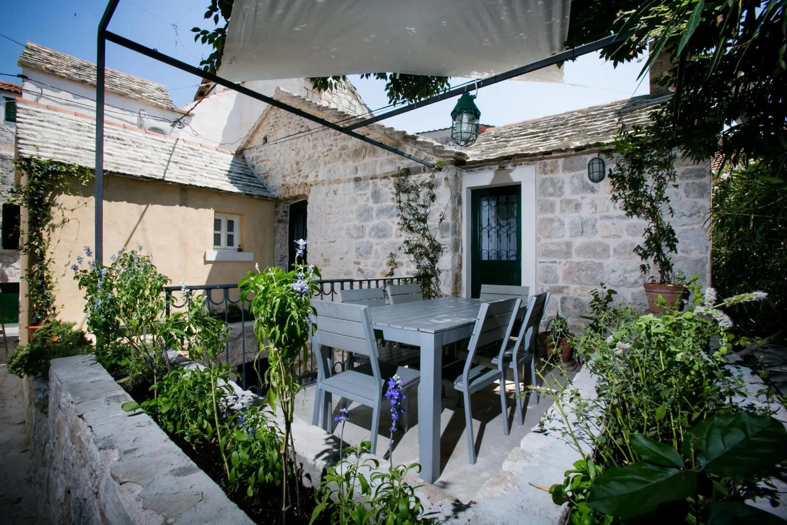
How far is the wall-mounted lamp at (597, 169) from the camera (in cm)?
441.0
